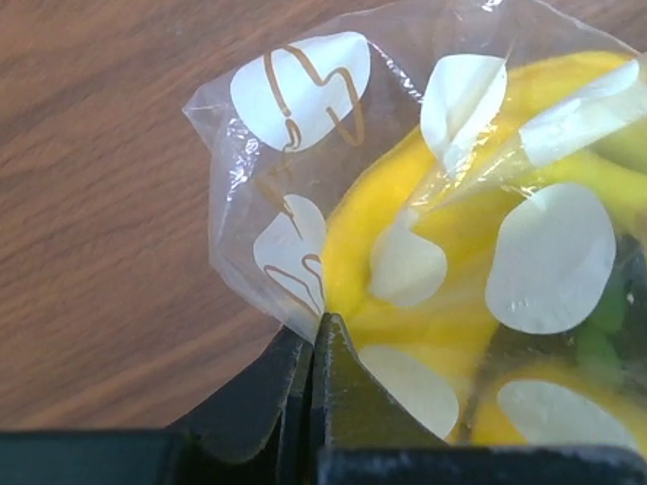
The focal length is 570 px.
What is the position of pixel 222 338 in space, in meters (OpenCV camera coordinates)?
(-0.038, 0.036, 0.218)

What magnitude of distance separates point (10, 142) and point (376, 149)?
137 mm

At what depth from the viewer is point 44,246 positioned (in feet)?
0.73

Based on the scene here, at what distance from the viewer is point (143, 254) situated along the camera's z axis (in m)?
0.21

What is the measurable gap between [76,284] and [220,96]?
0.307 feet

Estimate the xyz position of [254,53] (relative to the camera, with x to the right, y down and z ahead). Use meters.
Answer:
(-0.023, -0.064, 0.192)

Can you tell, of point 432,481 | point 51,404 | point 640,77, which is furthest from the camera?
point 51,404

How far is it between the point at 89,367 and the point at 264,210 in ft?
0.33

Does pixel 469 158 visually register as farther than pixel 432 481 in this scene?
Yes

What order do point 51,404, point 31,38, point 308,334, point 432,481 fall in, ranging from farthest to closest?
1. point 51,404
2. point 31,38
3. point 308,334
4. point 432,481

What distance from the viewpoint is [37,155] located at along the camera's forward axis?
0.21 m

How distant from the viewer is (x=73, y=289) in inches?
8.82

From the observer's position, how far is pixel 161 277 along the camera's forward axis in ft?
0.71

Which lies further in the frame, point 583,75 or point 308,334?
point 583,75

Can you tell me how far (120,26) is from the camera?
0.650 feet

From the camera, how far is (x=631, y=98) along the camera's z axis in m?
0.16

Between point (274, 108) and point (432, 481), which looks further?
point (274, 108)

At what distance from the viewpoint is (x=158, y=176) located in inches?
8.18

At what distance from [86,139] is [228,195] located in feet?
0.19

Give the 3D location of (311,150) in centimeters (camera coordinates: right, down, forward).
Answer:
(-0.4, -3.1, 19.1)

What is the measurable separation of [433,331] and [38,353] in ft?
0.54

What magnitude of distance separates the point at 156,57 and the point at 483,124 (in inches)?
4.49

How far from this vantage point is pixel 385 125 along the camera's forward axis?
0.19 m
